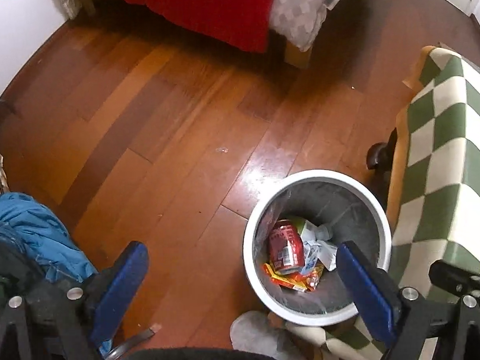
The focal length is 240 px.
(1) Which way should the blue garment located at column 56, row 248 slide to get closer to the centre of the photo, right or left?
Solution: right
(2) If you faced the camera, which of your ears, left or right, would be nearer to the blue garment located at column 56, row 248?
Solution: right
